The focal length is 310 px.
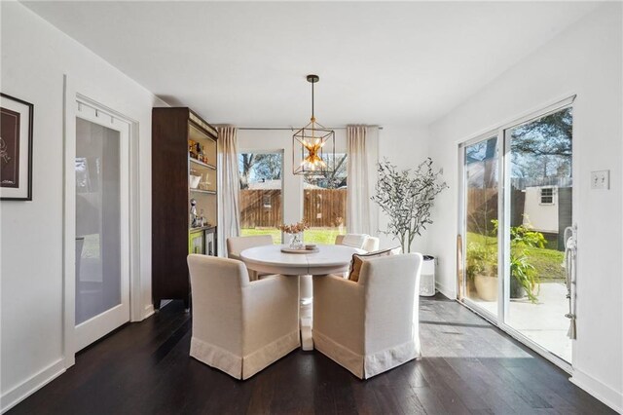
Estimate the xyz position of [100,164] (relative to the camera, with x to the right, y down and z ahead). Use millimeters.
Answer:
(-1903, -391, 2760)

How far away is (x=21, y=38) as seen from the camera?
1902 millimetres

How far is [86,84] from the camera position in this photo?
2420 mm

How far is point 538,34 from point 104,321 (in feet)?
13.8

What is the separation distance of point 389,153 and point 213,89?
8.88ft

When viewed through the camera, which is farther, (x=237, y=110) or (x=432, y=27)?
(x=237, y=110)

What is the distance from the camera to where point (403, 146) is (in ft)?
15.4

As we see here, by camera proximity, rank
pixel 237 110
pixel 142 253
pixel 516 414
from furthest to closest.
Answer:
pixel 237 110
pixel 142 253
pixel 516 414

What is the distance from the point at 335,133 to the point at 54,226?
3.62 metres

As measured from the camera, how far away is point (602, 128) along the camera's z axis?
74.2 inches

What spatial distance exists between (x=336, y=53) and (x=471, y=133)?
193cm

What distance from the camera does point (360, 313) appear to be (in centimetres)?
208

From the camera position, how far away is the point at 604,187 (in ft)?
6.11

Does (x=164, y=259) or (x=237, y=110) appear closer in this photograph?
(x=164, y=259)

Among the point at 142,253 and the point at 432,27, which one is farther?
the point at 142,253

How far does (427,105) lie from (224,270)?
3.11m

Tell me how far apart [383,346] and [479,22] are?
2.30 m

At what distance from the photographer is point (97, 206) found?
2730mm

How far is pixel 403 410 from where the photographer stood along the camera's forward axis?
1.78 metres

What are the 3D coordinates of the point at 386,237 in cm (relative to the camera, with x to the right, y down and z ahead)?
(114, 45, 462)

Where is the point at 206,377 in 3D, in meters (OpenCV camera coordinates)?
(-0.72, 1.16, 2.10)

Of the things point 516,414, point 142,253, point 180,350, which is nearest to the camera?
point 516,414

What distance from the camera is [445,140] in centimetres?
414
